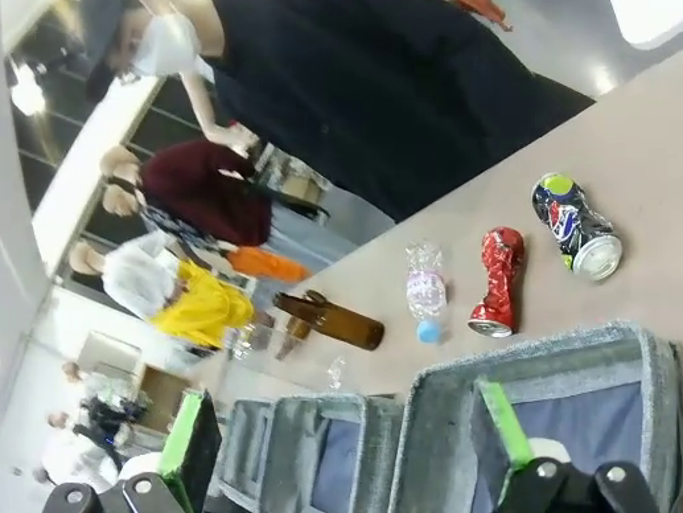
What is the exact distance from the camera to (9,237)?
318.2 centimetres

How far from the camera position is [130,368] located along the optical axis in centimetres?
441.3

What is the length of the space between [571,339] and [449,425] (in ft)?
0.704

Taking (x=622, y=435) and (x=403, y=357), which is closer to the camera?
(x=622, y=435)

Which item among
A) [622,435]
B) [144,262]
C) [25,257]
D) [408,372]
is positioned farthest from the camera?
[25,257]

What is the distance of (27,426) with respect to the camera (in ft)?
12.359

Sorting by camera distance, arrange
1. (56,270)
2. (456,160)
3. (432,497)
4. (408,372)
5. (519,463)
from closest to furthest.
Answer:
(519,463)
(432,497)
(408,372)
(456,160)
(56,270)

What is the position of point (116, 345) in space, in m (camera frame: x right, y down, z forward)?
(-2.273, 0.892, 4.431)

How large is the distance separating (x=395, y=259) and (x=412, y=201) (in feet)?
0.398

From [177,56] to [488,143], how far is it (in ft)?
1.826

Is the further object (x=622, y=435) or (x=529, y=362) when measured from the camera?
(x=529, y=362)

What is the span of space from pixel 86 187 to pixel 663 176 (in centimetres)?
488.0

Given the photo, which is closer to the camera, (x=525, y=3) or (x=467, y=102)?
(x=467, y=102)

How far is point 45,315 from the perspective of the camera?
4325mm

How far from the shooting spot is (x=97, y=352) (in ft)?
14.207

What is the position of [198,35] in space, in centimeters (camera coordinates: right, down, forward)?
(-24.5, -38.6, 74.8)

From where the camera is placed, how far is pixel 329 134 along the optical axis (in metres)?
0.824

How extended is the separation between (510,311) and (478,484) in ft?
0.637

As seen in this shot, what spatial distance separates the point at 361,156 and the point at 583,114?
405 millimetres

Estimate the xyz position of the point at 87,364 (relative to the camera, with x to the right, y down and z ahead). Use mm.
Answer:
(-2534, 1062, 4244)

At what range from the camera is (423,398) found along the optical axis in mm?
505

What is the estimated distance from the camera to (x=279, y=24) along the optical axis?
0.709 metres

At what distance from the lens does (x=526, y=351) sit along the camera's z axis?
0.392 metres
